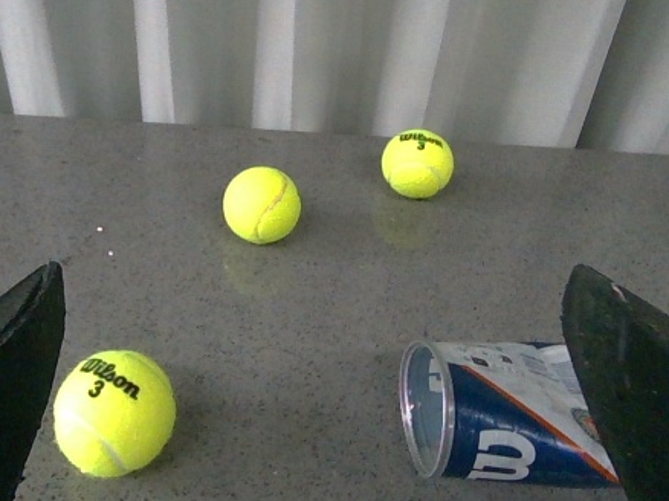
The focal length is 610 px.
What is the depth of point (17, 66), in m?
0.689
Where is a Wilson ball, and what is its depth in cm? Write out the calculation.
Position in the image: (115, 411)
Opposite edges: (114, 350), (114, 477)
Apparent span = 477 − 350 = 127 px
Real span ≈ 6.6 cm
Depth = focal length × real span / apparent span = 610 × 6.6 / 127 = 31.7 cm
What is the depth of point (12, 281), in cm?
48.0
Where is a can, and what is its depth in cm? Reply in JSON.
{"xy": [506, 410], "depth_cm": 30.8}
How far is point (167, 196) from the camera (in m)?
0.594
